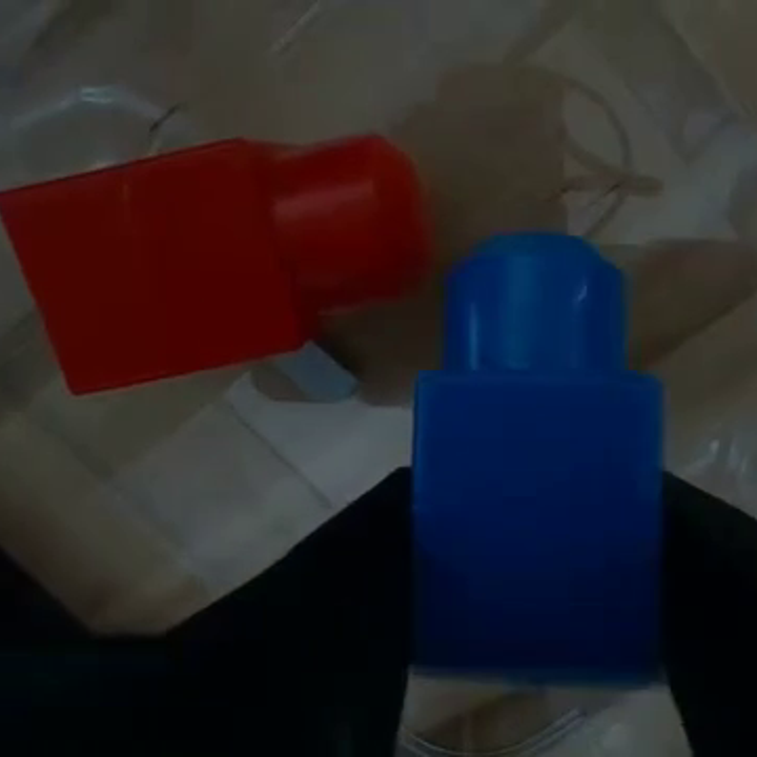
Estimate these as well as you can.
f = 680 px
1. I'm curious how wide the red block at pixel [196, 251] is. Round it.
3 centimeters
2. So how far away from us is the blue block at pixel [530, 484] in this picture? Round it.
9 centimeters
3. how long is the red block at pixel [196, 251]
Round it.
6 centimeters
